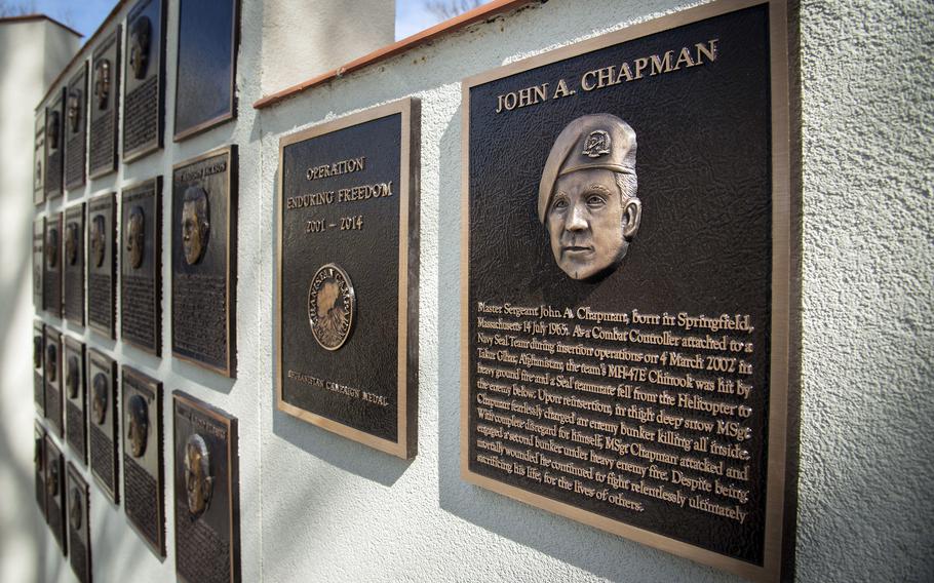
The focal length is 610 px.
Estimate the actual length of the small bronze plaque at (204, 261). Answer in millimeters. Approx. 471 mm
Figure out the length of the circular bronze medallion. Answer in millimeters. Approx. 142 mm
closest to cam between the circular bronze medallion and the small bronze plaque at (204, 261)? The circular bronze medallion
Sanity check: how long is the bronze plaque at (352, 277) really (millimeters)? Approx. 510 mm
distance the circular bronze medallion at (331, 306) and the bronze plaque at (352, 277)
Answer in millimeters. Approx. 72 mm
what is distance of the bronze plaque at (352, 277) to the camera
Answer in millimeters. Approx. 965 mm
